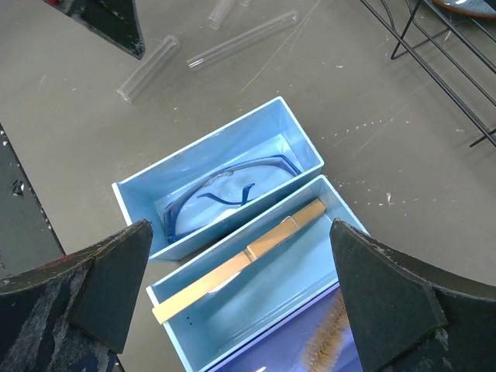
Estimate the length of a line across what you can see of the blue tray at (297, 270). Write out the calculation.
True size ≈ 16.6 cm
Opposite edges: (169, 334), (353, 214)
Size in pixels = √((353 − 169)² + (334 − 214)²) = 220 px
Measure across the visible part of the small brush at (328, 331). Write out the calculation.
True size ≈ 2.3 cm
Opposite edges: (317, 327), (344, 339)
Size in pixels = √((344 − 317)² + (339 − 327)²) = 30 px
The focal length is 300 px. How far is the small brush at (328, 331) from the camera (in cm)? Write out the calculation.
Depth = focal length × true size ÷ size in pixels = 300 × 2.3 ÷ 30 = 23.0 cm
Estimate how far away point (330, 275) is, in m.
0.278
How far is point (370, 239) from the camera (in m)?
0.116
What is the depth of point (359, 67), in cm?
34.7
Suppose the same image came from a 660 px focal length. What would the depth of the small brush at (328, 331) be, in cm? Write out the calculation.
Depth = focal length × true size ÷ size in pixels = 660 × 2.3 ÷ 30 = 50.6 cm
